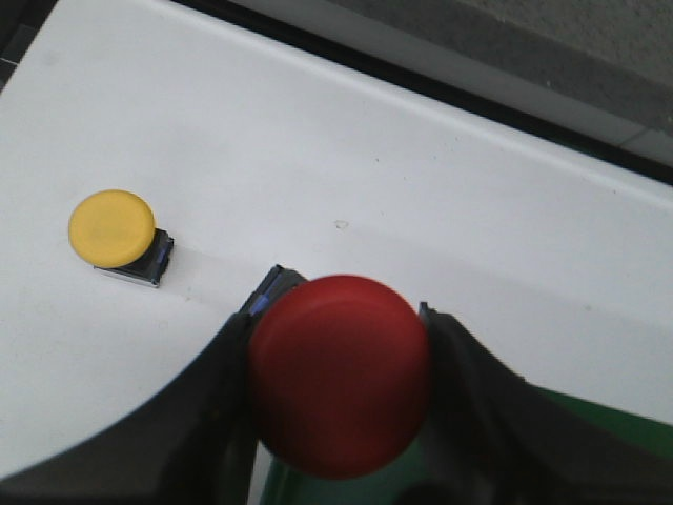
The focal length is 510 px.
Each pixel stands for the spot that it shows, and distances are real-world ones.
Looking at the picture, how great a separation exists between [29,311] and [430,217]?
251 millimetres

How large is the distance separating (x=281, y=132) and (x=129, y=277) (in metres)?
0.136

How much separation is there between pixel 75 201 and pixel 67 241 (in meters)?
0.025

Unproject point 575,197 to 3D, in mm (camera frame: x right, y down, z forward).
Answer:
(173, -23, 378)

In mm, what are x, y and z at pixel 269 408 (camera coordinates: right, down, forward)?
(-13, 35, 101)

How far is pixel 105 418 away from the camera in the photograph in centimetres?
28.5

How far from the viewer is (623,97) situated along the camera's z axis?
316 mm

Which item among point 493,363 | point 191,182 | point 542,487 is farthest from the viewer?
point 191,182

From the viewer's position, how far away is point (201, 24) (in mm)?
363

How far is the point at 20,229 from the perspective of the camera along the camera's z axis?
0.998 feet

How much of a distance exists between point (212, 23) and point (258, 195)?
13.0 centimetres

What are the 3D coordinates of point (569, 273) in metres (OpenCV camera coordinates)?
(0.161, 0.030, 0.359)

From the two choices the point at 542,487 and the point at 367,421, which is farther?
the point at 367,421

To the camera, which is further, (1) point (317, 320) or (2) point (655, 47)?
(2) point (655, 47)

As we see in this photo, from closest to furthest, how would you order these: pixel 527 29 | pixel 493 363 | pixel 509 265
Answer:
pixel 493 363
pixel 527 29
pixel 509 265

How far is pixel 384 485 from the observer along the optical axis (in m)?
0.242

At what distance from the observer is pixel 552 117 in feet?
1.229

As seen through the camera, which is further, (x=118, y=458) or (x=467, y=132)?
(x=467, y=132)

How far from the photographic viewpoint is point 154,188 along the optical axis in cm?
32.5

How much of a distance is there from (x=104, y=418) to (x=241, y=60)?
24.1cm

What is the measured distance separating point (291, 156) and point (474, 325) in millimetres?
165

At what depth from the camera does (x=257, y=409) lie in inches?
4.01

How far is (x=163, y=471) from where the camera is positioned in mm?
61
